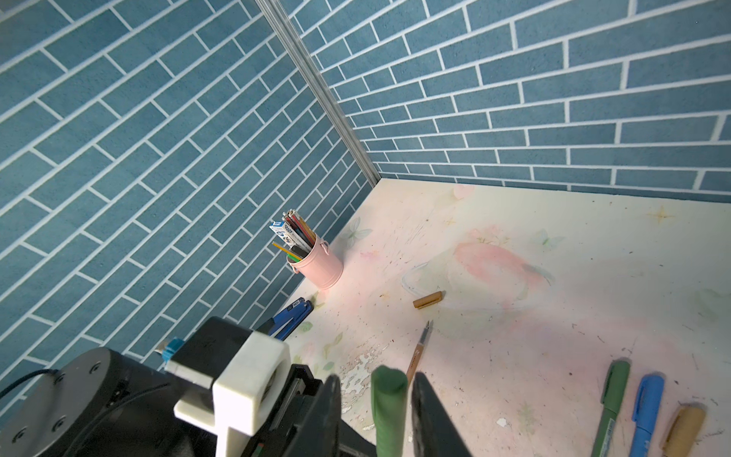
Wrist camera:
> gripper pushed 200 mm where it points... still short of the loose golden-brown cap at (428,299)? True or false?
True
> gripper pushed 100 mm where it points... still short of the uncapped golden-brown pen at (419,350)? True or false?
True
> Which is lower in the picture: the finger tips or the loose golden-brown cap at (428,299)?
The finger tips
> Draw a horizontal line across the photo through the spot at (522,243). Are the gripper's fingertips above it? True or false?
False
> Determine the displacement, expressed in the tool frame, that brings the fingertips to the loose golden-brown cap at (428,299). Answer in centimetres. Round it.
11 right; 23 down; 33 forward
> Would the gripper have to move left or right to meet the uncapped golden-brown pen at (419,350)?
right
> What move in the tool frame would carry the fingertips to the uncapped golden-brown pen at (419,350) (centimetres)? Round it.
8 right; 28 down; 26 forward
